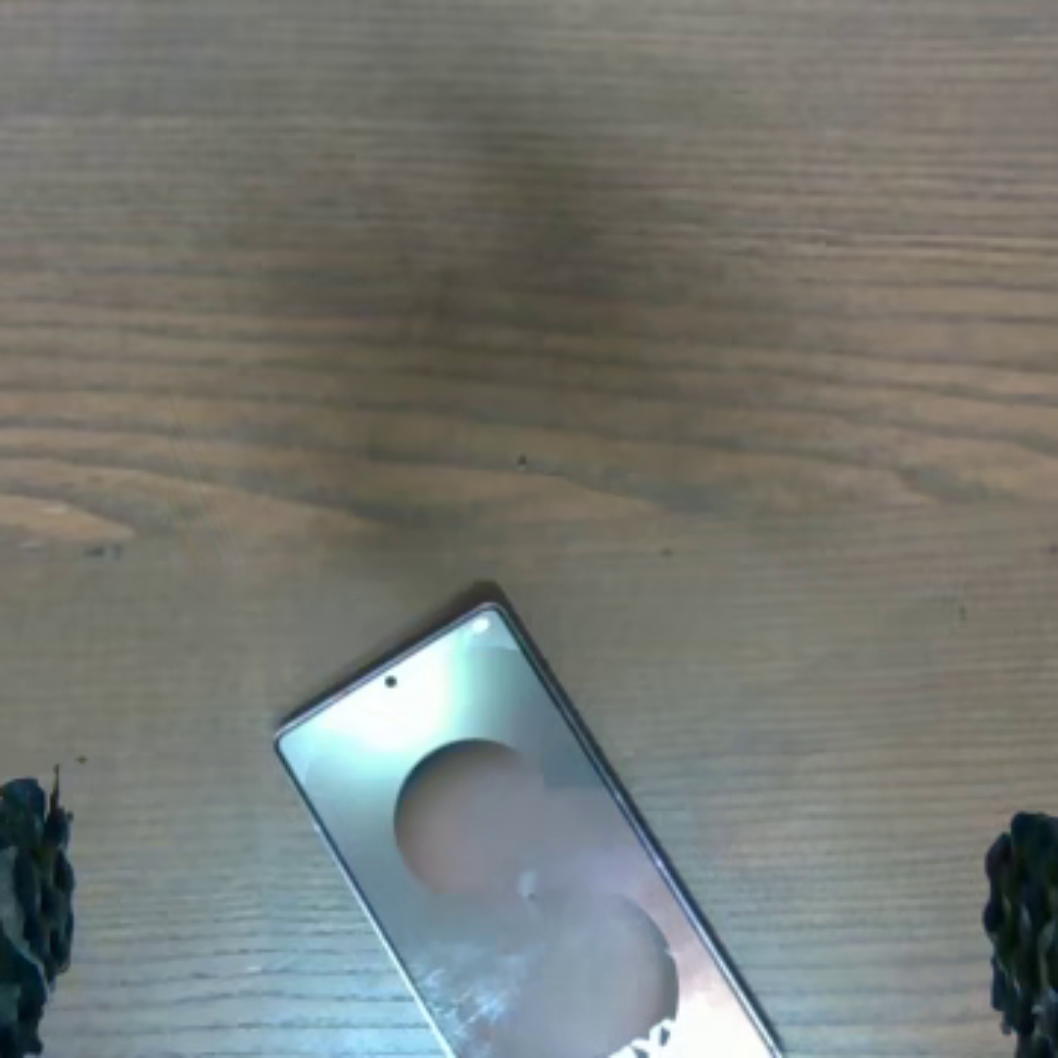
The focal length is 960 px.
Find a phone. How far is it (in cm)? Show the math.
Pixel: (521, 894)
Endpoints: (398, 965), (639, 818)
Size in the image = √((639 - 398)² + (965 - 818)²) = 282 px
Actual size ≈ 7.8 cm
Depth = focal length × actual size / size in the image = 960 × 7.8 / 282 = 26.6 cm
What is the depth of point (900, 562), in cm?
30.4
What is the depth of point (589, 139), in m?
0.323
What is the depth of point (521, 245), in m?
0.314
